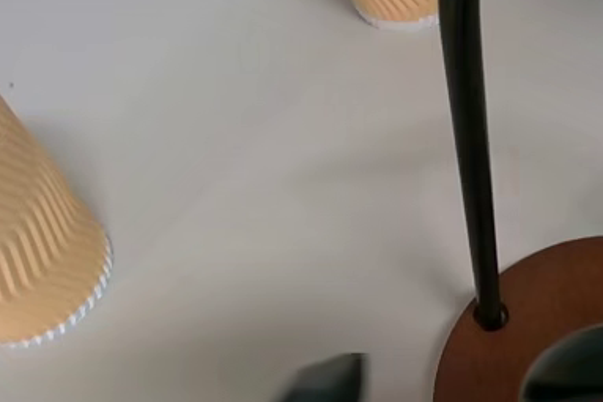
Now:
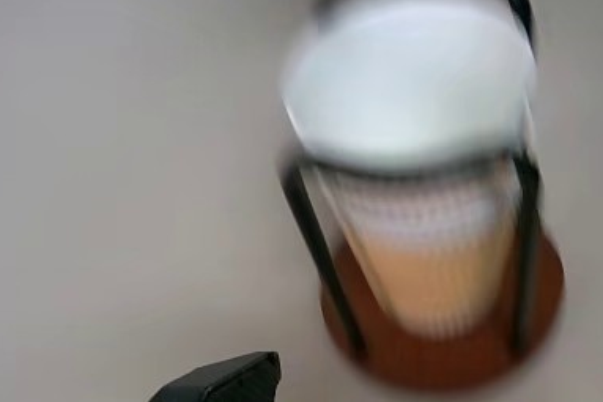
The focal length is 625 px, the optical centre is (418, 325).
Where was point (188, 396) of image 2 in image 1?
on the gripper
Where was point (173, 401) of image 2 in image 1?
on the gripper
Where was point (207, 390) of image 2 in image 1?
on the gripper
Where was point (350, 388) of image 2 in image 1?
out of view
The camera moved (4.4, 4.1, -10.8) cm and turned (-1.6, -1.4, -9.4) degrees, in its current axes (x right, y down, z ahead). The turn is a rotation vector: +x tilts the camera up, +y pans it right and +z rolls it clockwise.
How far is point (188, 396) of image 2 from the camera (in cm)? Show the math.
Same point in image 1: it moves with the camera, so can't triangulate
Estimated depth ~ 7.7 cm
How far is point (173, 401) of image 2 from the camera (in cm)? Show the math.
Same point in image 1: it moves with the camera, so can't triangulate
Estimated depth ~ 7.7 cm
